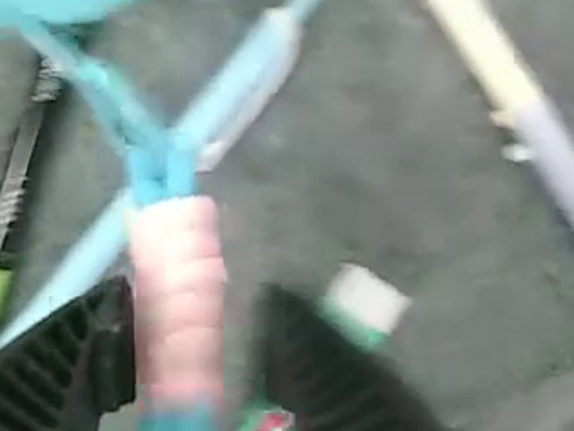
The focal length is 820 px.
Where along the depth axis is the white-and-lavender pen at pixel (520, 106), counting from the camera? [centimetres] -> 24.2 cm
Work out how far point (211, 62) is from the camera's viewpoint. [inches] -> 9.1 in
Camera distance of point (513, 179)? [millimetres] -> 254 mm
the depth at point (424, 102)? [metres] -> 0.245 m
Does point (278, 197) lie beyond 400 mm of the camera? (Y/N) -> N
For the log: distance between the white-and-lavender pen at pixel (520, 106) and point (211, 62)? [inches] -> 3.5 in
